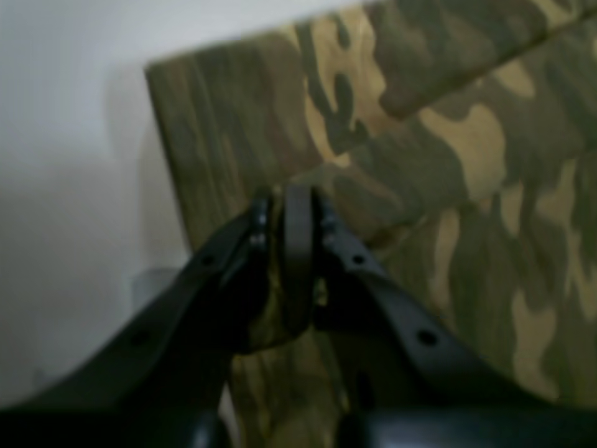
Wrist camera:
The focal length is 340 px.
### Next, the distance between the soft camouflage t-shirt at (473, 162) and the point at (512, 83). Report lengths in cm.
3.6 centimetres

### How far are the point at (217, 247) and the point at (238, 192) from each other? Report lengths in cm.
6.3 centimetres

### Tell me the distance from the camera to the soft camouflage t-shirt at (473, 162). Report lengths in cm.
14.0 centimetres

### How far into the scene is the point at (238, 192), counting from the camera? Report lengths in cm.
14.9 centimetres

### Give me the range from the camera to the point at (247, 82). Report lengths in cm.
14.8 centimetres

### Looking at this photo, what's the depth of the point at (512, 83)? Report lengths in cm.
14.0 centimetres

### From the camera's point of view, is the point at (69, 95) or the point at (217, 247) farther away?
The point at (69, 95)

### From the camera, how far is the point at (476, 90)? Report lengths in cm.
14.1 centimetres

